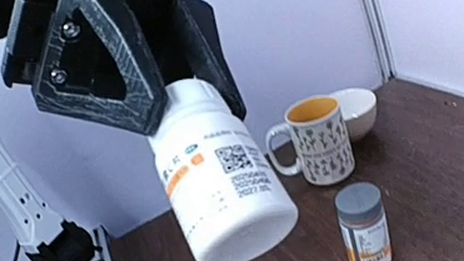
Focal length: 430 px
Pushed sideways the short way to the frame's border, which border does the patterned mug hit, left or right? right
Suppose the patterned mug and the white bottle at (234, 206) traded spots. Would the patterned mug then be nearer the camera than the white bottle at (234, 206)? yes
After a vertical flip of this frame, where would the patterned mug appear: left or right? right
Dragging both straight at the camera, does the white bottle at (234, 206) reach it after the grey cap at (359, 202)? no
Cropping away the lower part of the picture bit by bit, which of the grey cap at (359, 202) or the patterned mug is the last to remain? the patterned mug
Is it wrong to say the grey cap at (359, 202) isn't to the left of the white bottle at (234, 206)? no
